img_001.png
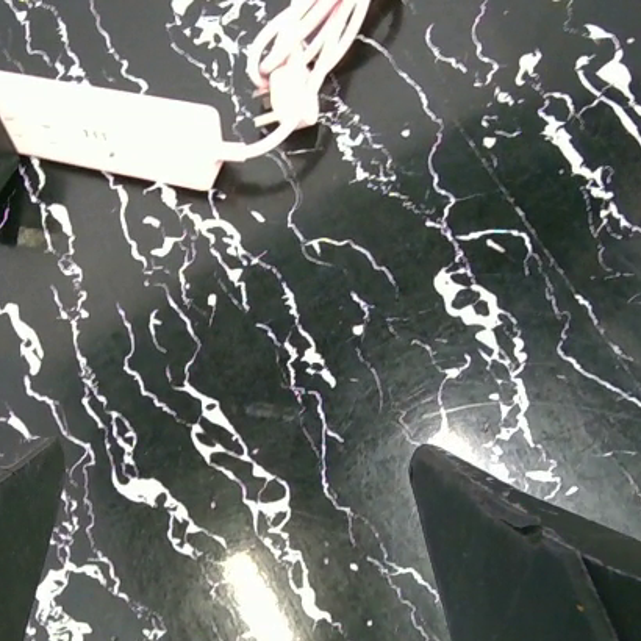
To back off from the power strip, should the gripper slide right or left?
Right.
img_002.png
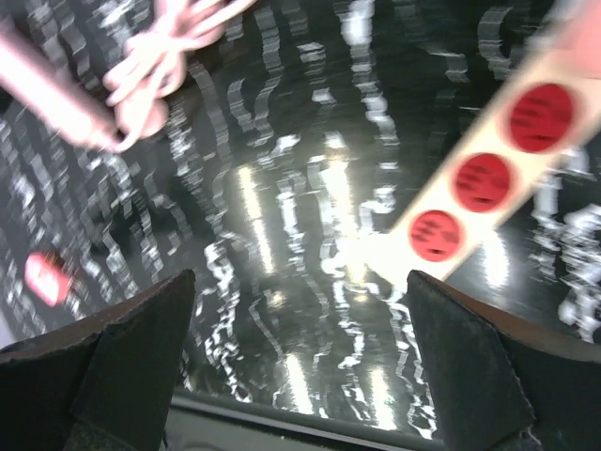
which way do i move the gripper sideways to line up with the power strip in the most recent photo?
Right.
